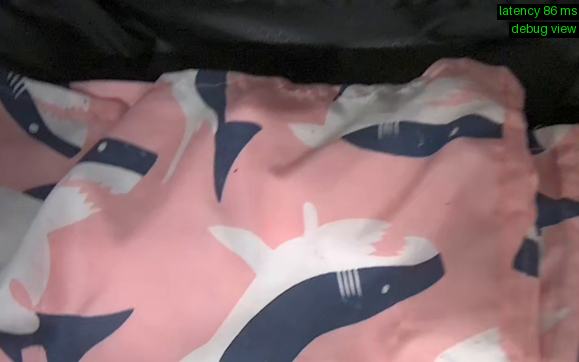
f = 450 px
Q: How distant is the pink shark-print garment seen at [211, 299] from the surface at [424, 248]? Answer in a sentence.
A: The segment joining the surface at [424, 248] and the pink shark-print garment seen at [211, 299] has a length of 10.3 cm.
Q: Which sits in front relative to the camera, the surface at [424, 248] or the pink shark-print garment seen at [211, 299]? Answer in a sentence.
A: Looking at the surface at [424, 248] and the pink shark-print garment seen at [211, 299], what sits nearer the lens is the surface at [424, 248].
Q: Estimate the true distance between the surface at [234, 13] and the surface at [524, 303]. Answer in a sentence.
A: The surface at [234, 13] and the surface at [524, 303] are 21.3 cm apart.
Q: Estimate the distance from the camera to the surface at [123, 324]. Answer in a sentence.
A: From the lens, the surface at [123, 324] is about 23.6 cm away.
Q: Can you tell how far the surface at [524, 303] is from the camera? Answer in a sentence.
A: By my estimate, the surface at [524, 303] is 15.0 cm from the camera.
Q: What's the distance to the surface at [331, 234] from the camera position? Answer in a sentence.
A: Looking through the camera, the surface at [331, 234] is about 19.3 cm away.
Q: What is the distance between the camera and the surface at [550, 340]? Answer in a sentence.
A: The estimated depth of the surface at [550, 340] from the camera is 14.4 cm.
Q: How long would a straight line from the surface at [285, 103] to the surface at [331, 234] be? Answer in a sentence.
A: The straight-line distance between the surface at [285, 103] and the surface at [331, 234] is 6.9 cm.
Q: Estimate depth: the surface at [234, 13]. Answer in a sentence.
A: The surface at [234, 13] appears at a camera distance of 27.7 cm.
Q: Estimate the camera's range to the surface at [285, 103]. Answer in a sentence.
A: The surface at [285, 103] is at a depth of 22.9 cm.
